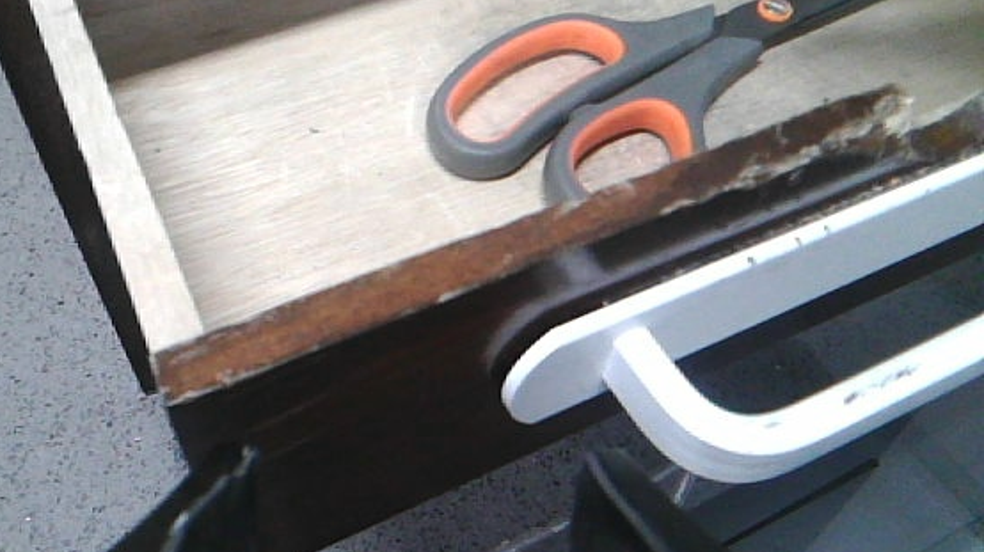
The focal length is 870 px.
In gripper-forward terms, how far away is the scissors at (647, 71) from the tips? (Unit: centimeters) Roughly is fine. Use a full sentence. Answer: Moving straight along its axis, the tool tip reaches the level of the scissors at (647, 71) after 17 centimeters.
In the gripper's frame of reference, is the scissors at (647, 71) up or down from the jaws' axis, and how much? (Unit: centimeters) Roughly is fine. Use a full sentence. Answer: The up/down offset of the scissors at (647, 71) from the tool axis, in the gripper's frame, is 3 centimeters up.
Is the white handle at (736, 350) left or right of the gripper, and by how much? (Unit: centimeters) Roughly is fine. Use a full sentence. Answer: The left/right gap between the gripper fingers and the white handle at (736, 350) measures 7 centimeters right.
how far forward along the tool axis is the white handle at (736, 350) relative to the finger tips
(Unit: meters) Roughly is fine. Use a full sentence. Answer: Moving straight along its axis, the tool tip reaches the level of the white handle at (736, 350) after 0.07 meters.
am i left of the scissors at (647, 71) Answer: yes
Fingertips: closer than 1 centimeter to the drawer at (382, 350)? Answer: no
